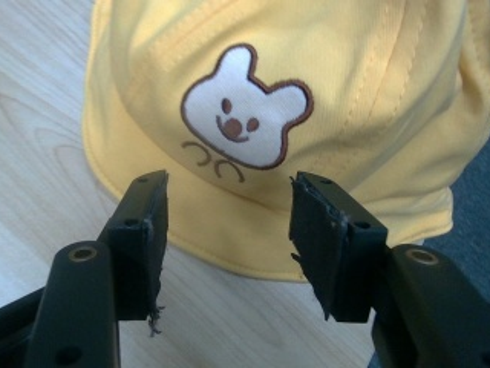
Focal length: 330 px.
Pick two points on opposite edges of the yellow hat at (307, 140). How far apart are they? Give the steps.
Physical size ≈ 18.1 cm
Edges: (84, 140), (484, 140)
Size in the image = 484 - 84 = 400 px
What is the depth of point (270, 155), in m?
0.122
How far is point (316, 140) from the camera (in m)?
0.114
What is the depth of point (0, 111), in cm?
18.3
